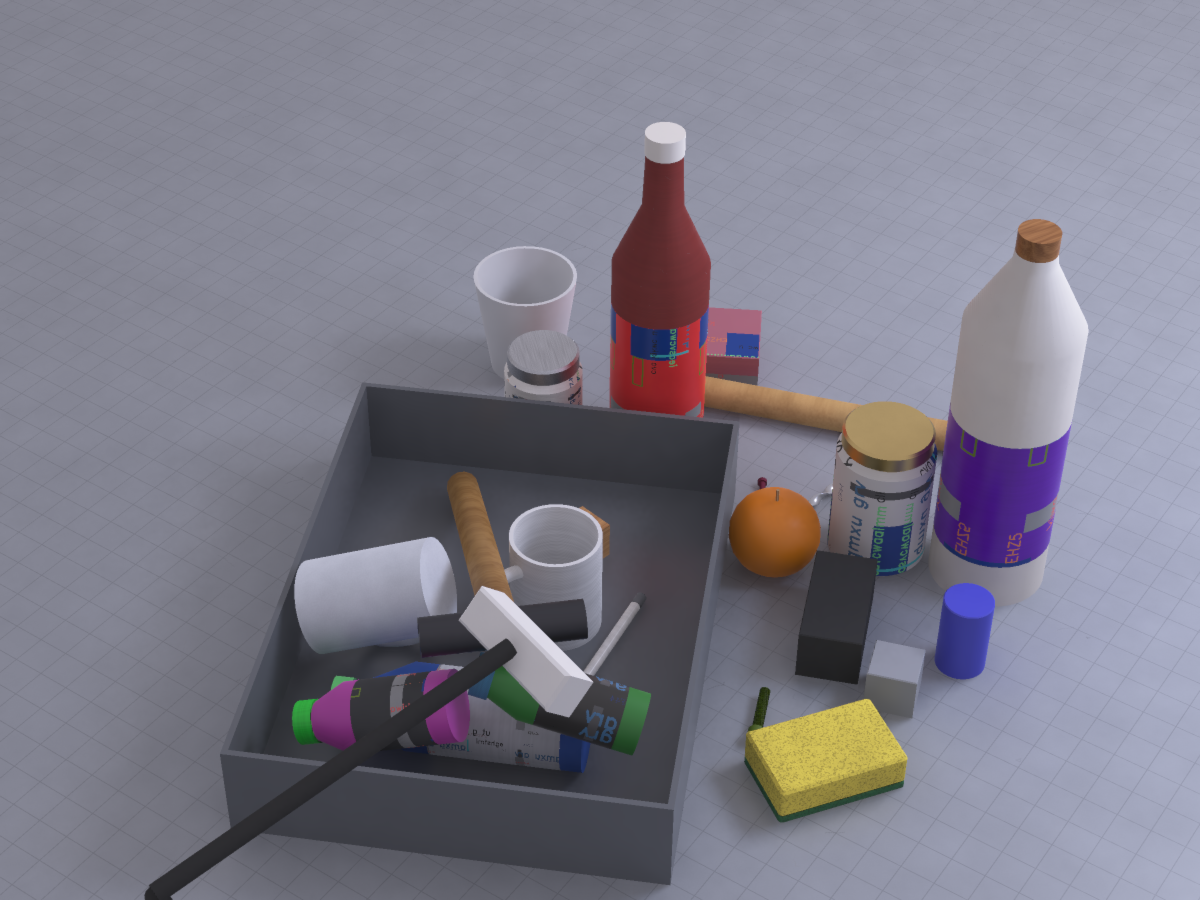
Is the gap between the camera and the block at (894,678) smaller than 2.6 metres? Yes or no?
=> yes
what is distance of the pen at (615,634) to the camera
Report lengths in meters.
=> The depth is 1.65 metres.
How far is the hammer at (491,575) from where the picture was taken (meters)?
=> It's about 1.54 metres away.
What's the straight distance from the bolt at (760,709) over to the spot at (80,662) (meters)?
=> Around 0.50 metres.
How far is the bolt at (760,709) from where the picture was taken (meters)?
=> It's about 1.59 metres away.
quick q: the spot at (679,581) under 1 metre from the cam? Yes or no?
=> no
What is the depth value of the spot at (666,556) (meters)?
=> Approximately 1.73 metres.
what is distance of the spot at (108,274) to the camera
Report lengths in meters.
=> It's 2.01 metres away.
